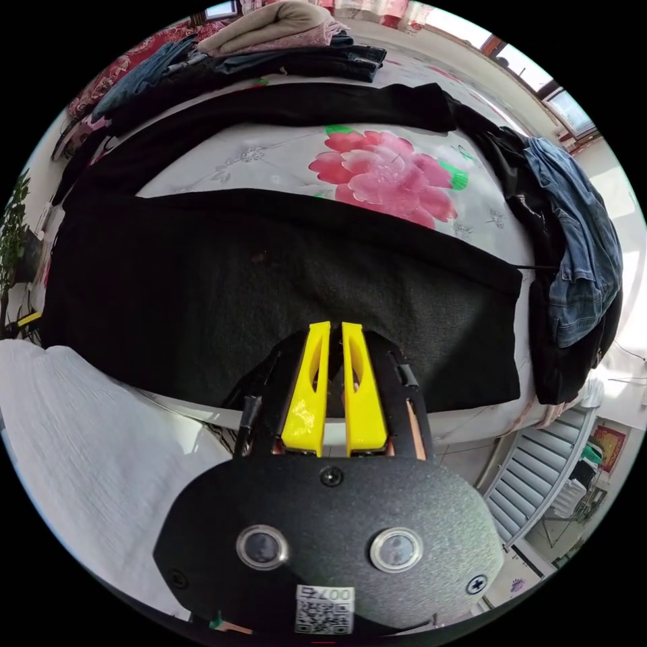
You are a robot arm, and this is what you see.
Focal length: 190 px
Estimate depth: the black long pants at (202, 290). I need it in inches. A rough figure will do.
Around 6 in.

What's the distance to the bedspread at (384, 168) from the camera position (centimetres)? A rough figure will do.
The depth is 17 cm.

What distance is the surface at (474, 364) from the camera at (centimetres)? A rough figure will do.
Roughly 17 cm from the viewpoint.

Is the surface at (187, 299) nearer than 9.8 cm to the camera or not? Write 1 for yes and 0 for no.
0

